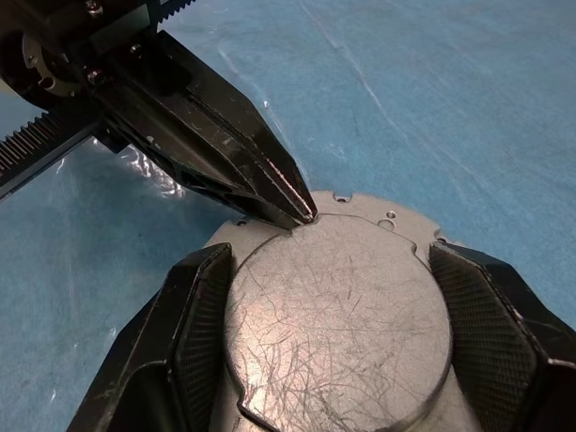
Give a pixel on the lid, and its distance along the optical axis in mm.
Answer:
[334,317], 84 mm

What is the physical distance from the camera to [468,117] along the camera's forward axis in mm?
187

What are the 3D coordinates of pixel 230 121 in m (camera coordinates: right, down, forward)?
(-0.016, -0.026, 0.101)

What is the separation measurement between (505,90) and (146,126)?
7.60 inches

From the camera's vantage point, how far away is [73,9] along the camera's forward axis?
0.09 m

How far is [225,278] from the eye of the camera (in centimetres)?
9.1

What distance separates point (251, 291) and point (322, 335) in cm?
2.0

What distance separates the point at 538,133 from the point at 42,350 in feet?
0.76

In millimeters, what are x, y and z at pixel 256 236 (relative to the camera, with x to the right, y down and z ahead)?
(-9, 6, 104)

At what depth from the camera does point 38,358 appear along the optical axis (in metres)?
0.12

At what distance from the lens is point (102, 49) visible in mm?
97

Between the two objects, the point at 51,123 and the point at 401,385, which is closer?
the point at 401,385

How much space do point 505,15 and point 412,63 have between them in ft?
0.30

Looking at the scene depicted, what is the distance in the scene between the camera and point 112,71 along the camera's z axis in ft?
0.34

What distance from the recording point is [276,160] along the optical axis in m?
0.10

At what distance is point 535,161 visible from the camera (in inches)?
6.66

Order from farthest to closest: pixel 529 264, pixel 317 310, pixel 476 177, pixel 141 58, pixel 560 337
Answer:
pixel 476 177 > pixel 529 264 > pixel 141 58 > pixel 317 310 > pixel 560 337

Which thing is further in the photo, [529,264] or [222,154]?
[529,264]
